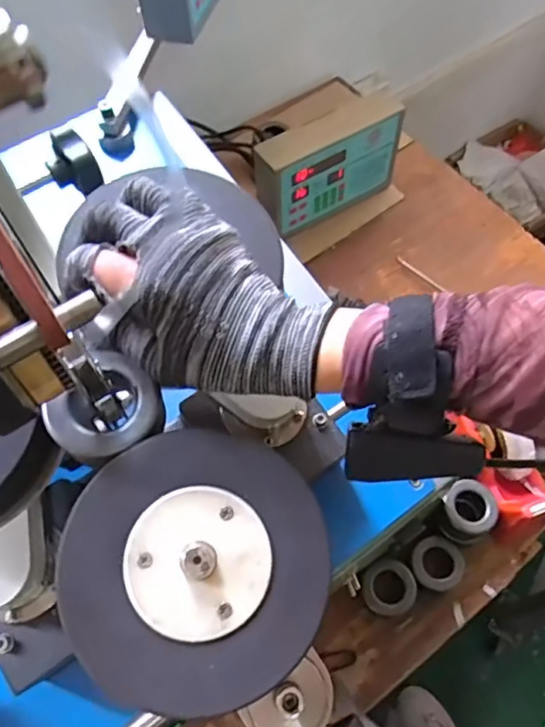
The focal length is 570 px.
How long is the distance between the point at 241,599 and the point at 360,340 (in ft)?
0.449

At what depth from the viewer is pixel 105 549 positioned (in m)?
0.274

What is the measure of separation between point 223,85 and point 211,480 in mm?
967

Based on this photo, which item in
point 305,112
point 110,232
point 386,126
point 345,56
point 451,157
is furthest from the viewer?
point 451,157

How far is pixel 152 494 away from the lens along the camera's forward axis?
0.939 ft

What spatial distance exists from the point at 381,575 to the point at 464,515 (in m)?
0.122

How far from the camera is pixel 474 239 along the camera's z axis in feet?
2.877

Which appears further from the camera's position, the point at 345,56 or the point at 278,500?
the point at 345,56

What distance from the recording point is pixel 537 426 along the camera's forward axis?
0.847 feet

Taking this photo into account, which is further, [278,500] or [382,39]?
[382,39]

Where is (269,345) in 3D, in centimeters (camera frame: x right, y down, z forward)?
(-0.2, -0.9, 28.1)

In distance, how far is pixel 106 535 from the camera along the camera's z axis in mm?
276

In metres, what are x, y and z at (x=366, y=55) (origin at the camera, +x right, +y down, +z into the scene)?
(0.208, -0.684, 1.253)

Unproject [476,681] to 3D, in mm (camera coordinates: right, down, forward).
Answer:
(402, 627, 1113)

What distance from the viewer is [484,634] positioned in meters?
1.159

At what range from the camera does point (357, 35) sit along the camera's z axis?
121.7cm

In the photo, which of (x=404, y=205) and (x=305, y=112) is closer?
(x=404, y=205)

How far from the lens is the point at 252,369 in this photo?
28.3 cm

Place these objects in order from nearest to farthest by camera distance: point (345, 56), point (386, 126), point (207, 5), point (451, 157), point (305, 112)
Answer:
point (207, 5) → point (386, 126) → point (305, 112) → point (345, 56) → point (451, 157)

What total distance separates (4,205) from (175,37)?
31.9 centimetres

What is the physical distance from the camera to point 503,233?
2.882ft

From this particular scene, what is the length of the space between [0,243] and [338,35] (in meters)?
1.200

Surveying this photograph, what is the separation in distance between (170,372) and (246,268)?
68mm
